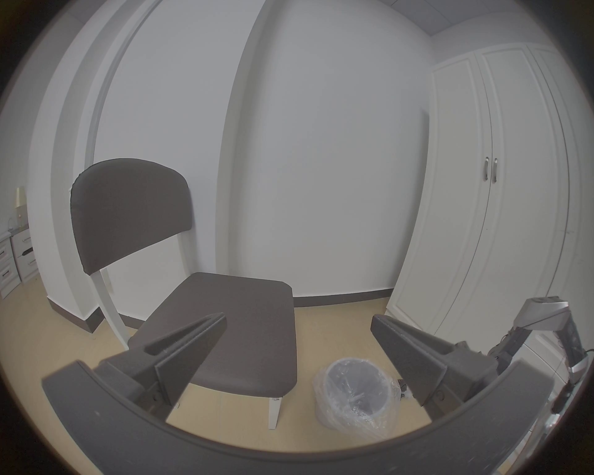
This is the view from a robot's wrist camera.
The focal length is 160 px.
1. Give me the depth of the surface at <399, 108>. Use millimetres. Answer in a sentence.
Looking through the camera, the surface at <399, 108> is about 806 millimetres away.
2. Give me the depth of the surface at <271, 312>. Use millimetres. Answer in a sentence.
Looking through the camera, the surface at <271, 312> is about 402 millimetres away.
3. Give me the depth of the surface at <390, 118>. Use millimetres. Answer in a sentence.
Looking through the camera, the surface at <390, 118> is about 817 millimetres away.
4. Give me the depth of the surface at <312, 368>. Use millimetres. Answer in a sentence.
Looking through the camera, the surface at <312, 368> is about 633 millimetres away.
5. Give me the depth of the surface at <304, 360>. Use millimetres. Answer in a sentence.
Looking through the camera, the surface at <304, 360> is about 675 millimetres away.
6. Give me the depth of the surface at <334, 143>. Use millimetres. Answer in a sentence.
Looking through the camera, the surface at <334, 143> is about 802 millimetres away.
